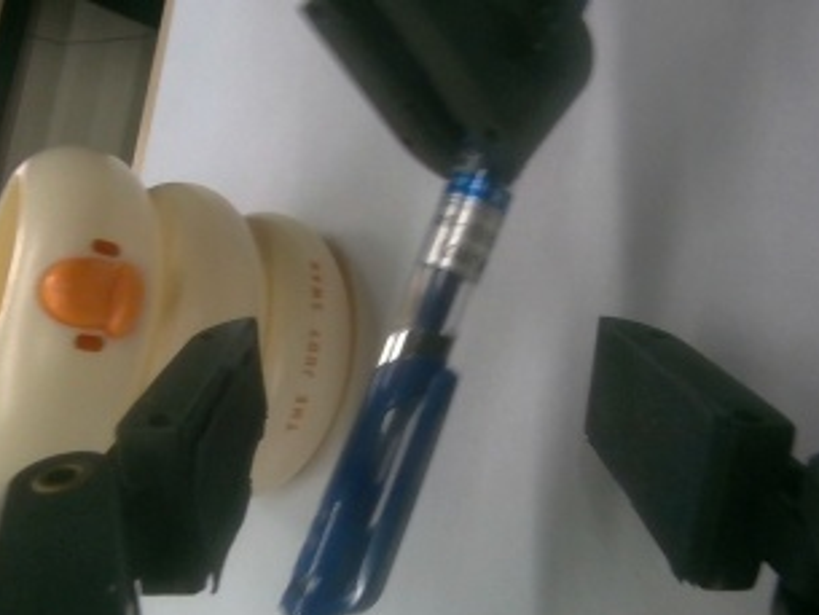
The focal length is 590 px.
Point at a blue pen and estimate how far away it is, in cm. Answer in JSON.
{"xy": [353, 543], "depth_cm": 9.5}
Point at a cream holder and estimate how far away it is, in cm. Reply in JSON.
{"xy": [122, 264], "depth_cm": 13.8}
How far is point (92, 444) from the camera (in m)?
0.144
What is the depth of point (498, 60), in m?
0.085
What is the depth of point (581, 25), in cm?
9.1
